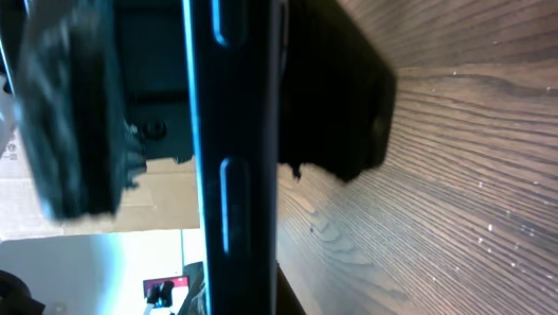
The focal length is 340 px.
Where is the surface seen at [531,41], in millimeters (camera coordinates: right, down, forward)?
(115, -53, 163)

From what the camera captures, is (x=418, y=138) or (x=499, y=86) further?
(x=418, y=138)

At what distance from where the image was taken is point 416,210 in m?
0.25

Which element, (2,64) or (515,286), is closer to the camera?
(2,64)

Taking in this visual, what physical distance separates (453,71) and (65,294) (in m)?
4.72

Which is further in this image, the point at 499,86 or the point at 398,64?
the point at 398,64

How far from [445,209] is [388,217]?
0.213 feet

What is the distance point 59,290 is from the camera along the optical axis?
379.3cm

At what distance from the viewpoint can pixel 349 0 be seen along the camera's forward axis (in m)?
0.32

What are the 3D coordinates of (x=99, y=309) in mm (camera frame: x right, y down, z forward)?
(-2106, 1771, 3901)

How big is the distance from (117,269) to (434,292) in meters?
4.34

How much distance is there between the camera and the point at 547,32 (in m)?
0.16

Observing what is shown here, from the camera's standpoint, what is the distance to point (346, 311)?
0.36m

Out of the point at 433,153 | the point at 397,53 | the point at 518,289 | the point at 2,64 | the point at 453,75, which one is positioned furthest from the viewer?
the point at 397,53

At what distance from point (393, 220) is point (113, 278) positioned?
14.299 ft

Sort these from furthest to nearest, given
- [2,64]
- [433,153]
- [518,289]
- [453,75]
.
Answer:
[433,153], [453,75], [518,289], [2,64]

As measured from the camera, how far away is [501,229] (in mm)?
184

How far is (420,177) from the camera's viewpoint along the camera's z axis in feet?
0.79

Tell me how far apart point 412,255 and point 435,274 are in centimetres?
2.4

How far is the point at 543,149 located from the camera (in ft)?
0.53

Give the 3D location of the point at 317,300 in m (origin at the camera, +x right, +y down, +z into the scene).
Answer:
(0.047, 0.181, 0.443)

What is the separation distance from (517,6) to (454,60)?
42 mm

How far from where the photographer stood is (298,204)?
49.8cm
